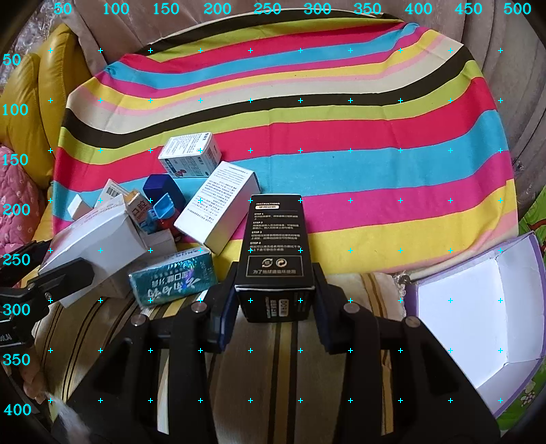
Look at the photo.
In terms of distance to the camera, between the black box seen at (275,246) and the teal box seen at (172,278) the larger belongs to the teal box.
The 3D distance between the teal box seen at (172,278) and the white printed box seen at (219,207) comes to 0.072 metres.
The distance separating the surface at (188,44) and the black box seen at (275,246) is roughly 0.621 metres.
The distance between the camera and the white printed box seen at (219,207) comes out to 0.176 metres.
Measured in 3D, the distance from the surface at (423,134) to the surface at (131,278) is 0.371 metres.
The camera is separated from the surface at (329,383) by 0.080 metres.
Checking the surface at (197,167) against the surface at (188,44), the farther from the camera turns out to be the surface at (188,44).
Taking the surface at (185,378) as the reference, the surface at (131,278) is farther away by 0.076 metres.
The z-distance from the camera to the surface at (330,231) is 0.191 metres.
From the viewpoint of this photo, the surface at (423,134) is 0.234 metres away.
